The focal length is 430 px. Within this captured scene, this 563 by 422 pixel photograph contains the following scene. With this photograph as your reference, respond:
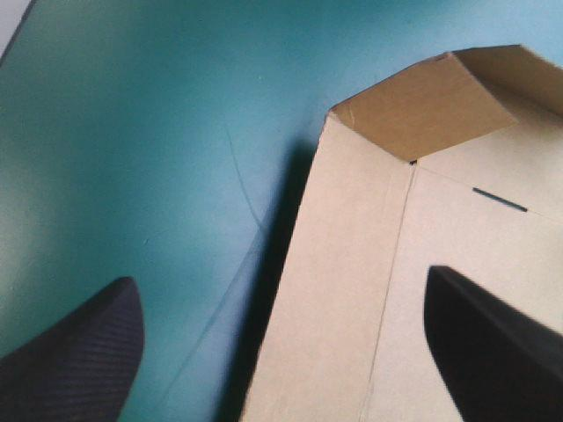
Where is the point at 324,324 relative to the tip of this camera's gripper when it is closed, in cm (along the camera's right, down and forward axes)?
(3.0, 6.3, 18.3)

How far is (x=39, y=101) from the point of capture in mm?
285

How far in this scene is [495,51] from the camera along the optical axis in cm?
32.5

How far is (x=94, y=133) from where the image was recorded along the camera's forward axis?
0.957 ft

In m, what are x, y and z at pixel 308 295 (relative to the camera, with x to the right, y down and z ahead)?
(0.020, 0.072, 0.295)

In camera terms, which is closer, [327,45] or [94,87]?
[94,87]

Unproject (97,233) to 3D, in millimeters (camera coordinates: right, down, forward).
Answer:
(-116, 28, 281)

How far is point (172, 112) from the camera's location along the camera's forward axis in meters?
0.310

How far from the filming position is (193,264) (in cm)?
29.6

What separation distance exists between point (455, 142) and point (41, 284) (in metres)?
0.294

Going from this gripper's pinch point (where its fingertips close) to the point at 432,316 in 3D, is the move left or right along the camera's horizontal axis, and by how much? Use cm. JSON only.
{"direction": "right", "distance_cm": 3.8}

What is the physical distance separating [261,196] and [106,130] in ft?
0.377

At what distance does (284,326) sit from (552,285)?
0.847 feet

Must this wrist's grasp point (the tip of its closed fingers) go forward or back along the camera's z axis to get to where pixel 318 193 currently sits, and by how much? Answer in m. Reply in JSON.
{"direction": "forward", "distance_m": 0.183}

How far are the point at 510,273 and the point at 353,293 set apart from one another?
150mm

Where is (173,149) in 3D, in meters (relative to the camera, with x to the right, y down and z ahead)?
(-0.073, -0.028, 0.305)

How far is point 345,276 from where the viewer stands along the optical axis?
12.60 inches

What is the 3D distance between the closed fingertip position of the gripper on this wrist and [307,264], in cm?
17.7

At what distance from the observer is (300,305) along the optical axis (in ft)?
0.950

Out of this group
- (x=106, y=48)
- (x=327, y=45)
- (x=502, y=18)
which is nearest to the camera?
(x=106, y=48)

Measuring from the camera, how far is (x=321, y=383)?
0.981 feet

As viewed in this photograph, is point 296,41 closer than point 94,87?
No

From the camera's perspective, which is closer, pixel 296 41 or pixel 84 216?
pixel 84 216

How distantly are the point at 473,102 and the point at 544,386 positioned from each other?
24.1cm

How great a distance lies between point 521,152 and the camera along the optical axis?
39.8 cm

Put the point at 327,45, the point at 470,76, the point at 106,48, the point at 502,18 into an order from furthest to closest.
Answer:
the point at 502,18
the point at 327,45
the point at 106,48
the point at 470,76

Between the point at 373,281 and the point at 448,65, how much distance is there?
16.5 centimetres
